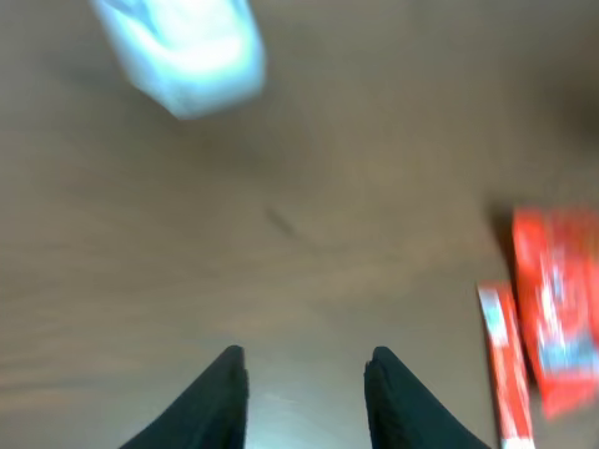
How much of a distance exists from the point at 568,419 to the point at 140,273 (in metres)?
0.38

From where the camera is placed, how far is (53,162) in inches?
12.50

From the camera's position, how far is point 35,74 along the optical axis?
0.33 meters

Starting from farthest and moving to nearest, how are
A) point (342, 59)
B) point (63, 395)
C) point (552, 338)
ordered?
1. point (342, 59)
2. point (552, 338)
3. point (63, 395)

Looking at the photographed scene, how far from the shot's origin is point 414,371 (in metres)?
0.33

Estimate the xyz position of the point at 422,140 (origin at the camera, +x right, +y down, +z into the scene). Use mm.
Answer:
(116, -80, 382)

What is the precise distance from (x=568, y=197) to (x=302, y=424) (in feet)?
1.09

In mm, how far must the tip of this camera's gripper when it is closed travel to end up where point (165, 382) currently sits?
240

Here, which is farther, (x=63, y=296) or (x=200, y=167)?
(x=200, y=167)

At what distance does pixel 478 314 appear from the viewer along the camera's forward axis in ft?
1.16

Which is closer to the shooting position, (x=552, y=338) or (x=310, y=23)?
(x=552, y=338)

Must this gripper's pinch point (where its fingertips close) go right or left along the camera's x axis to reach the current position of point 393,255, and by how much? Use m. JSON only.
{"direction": "right", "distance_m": 0.082}

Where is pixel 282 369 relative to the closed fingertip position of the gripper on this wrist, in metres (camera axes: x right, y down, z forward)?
(-0.013, 0.079, 0.219)

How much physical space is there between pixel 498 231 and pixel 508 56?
0.636 feet

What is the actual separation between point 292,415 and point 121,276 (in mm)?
168

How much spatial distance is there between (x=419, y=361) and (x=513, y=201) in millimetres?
179

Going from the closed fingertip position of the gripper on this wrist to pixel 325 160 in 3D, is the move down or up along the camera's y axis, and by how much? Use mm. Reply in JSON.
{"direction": "up", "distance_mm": 91}

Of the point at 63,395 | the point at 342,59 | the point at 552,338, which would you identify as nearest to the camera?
the point at 63,395

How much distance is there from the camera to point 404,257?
35.3cm

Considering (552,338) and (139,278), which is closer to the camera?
(139,278)

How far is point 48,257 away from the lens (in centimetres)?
30.2

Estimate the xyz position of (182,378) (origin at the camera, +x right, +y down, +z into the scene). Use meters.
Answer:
(-0.086, 0.114, 0.300)

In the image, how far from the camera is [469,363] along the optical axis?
1.123ft

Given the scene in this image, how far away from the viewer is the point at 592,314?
1.107ft

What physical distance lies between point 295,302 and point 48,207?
0.20m

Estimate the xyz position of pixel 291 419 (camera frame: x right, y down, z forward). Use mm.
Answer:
(-6, 149, 307)

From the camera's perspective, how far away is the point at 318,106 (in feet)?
1.22
